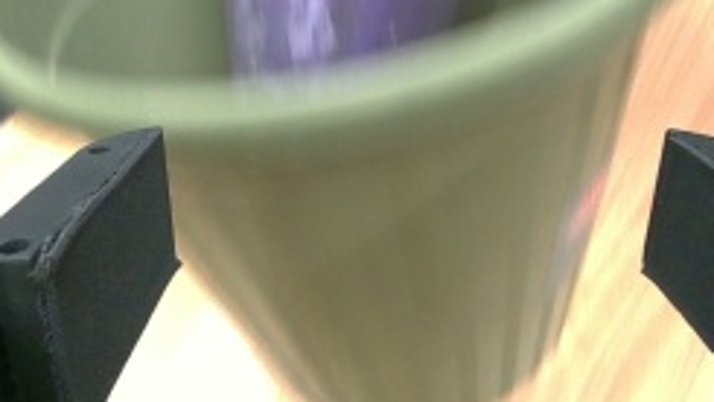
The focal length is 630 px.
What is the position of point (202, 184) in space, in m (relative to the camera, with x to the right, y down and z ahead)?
(-0.037, -0.004, 0.152)

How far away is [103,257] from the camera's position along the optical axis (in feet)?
0.26

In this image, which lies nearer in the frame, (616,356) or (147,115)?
(147,115)

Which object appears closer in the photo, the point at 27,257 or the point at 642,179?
the point at 27,257

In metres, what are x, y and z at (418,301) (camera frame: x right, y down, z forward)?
(0.018, 0.030, 0.191)

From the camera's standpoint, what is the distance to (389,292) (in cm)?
18.5

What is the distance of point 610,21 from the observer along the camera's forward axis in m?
0.12

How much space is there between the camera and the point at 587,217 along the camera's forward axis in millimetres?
213

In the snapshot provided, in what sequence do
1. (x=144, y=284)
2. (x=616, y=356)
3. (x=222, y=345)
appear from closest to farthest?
(x=144, y=284) < (x=616, y=356) < (x=222, y=345)

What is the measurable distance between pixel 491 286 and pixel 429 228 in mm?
43

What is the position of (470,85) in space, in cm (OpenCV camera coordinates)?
(2.2, -2.3, 12.2)

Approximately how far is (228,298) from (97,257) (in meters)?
0.14

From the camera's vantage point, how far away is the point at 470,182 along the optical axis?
15.4 cm

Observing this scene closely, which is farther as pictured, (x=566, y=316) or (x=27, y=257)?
(x=566, y=316)

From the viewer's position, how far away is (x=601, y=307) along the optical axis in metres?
0.29

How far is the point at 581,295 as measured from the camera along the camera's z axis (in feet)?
0.98

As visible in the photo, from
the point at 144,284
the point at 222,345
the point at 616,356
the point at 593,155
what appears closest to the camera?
the point at 144,284

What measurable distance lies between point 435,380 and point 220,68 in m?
0.17

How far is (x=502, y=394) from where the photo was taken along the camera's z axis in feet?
0.89

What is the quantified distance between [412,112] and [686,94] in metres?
0.31

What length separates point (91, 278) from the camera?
7.6 cm

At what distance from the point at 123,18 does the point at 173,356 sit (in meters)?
0.17

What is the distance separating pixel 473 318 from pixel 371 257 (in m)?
0.05
